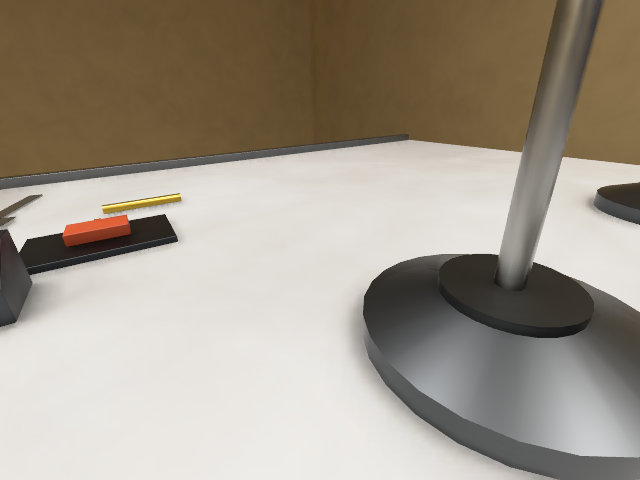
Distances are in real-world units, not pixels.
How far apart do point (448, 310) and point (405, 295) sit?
0.05 meters

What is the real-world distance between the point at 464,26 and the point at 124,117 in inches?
194.68

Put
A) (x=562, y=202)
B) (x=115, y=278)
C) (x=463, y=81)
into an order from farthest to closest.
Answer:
1. (x=463, y=81)
2. (x=562, y=202)
3. (x=115, y=278)

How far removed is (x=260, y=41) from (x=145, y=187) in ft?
19.13

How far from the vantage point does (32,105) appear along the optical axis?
434.8 centimetres

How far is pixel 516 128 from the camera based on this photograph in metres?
3.42

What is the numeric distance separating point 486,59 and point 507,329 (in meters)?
4.24

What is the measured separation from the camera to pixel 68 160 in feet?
15.58

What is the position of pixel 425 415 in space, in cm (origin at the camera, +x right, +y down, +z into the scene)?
(7.6, 12.7, 22.7)

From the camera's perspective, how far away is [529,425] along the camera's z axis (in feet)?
0.64

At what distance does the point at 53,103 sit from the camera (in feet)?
14.61

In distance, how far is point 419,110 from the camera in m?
4.43

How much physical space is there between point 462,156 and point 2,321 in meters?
1.32

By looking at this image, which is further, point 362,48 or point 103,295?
point 362,48

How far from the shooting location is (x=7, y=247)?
0.38 metres

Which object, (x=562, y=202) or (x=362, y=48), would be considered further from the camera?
(x=362, y=48)

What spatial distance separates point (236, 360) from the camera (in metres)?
0.29

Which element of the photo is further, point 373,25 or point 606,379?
point 373,25

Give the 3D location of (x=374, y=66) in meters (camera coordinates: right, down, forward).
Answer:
(0.857, -2.729, 4.944)

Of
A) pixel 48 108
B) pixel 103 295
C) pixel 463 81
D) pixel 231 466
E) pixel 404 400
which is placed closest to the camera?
pixel 231 466

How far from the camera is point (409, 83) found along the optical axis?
4.46m

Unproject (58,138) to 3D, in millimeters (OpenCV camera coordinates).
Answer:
(-3831, -1487, 4605)

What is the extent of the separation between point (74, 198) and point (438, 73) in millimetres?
4387
